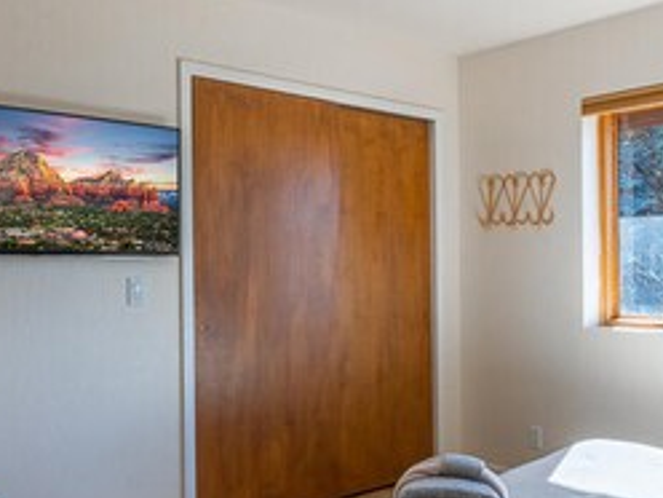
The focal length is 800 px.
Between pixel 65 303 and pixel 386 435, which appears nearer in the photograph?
pixel 65 303

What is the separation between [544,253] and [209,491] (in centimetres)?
207

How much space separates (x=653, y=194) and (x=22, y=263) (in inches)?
113

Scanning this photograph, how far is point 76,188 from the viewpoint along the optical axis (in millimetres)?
3285

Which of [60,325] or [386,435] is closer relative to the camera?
[60,325]

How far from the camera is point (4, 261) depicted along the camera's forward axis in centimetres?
321

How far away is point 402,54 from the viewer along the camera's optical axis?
14.6 feet

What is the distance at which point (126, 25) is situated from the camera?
11.5ft

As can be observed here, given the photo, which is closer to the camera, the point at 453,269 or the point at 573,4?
the point at 573,4

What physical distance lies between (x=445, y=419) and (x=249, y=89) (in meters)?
2.14

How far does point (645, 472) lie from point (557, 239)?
172 centimetres

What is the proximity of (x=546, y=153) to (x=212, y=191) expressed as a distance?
1.76 metres

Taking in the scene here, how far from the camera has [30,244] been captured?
10.5ft

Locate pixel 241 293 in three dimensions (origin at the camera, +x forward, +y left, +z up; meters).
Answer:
(3.84, 0.40, -0.21)

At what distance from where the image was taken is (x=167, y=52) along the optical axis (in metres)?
3.62

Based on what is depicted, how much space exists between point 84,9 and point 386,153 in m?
1.69

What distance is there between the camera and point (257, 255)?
3.89 meters

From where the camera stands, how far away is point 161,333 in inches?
141

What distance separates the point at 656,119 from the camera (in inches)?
151

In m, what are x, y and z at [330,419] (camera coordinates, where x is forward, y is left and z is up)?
(4.12, -0.01, -0.88)

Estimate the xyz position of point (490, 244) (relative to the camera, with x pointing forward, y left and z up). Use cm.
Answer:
(449, -93, 2)
